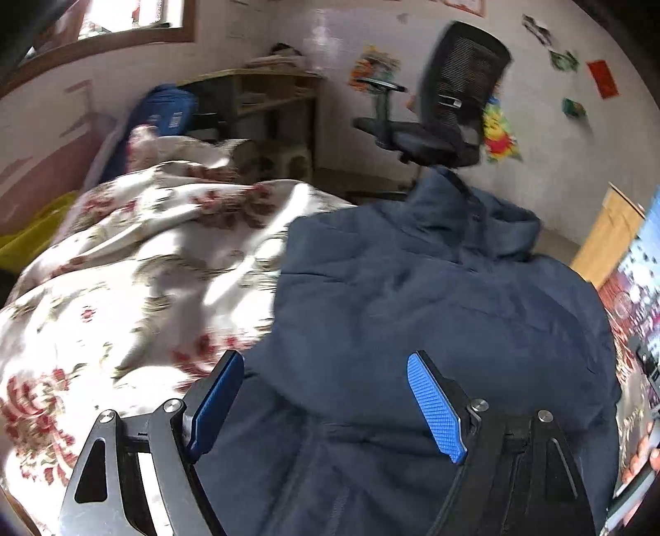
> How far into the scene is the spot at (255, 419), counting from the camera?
Roughly 16.3 centimetres from the viewpoint.
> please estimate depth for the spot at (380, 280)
Maybe 23.7 centimetres.
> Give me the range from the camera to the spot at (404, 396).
Roughly 16.5 centimetres from the viewpoint.
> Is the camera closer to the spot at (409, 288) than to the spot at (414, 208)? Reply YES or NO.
YES
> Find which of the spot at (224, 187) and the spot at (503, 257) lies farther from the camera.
The spot at (224, 187), I'd say.
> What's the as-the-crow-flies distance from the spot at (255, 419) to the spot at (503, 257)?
roughly 38.8 centimetres
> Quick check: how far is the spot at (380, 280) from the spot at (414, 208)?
About 16.4 centimetres, straight-line.
